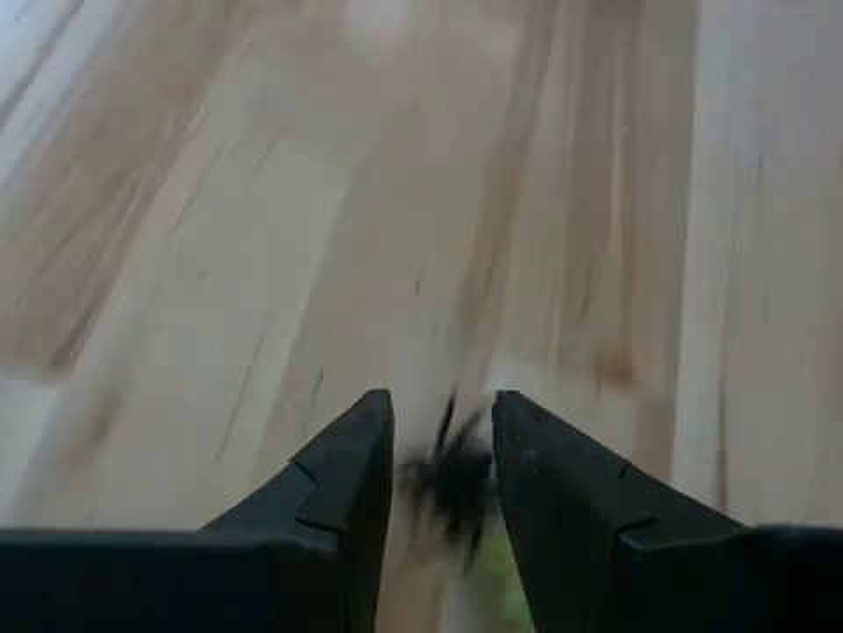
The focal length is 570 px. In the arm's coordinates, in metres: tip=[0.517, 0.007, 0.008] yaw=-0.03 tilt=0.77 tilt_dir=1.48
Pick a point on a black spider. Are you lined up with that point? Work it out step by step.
Black spider: at (446, 477)
Spot straight below the gripper: (439, 438)
Gap right in the image ≈ 0.001 m
Gap up in the image ≈ -0.008 m
Image right, in the arm's axes = (cos(yaw), sin(yaw)) = (cos(-0.03), sin(-0.03)) = (1.000, -0.030)
Image up, in the arm's axes = (-sin(yaw), cos(yaw)) = (0.030, 1.000)
Move = gap right · image right + gap up · image up = 0.001 · (1.000, -0.030) + (-0.008) · (0.030, 1.000) = (0.001, -0.008) m
Target = tip + move = (0.517, 0.007) + (0.001, -0.008) = (0.518, -0.001) m
Length of the move = √(0.001² + (-0.008)²) = 0.008 m
Lined up (within 0.02 m)? 0.008 < 0.02, so yes
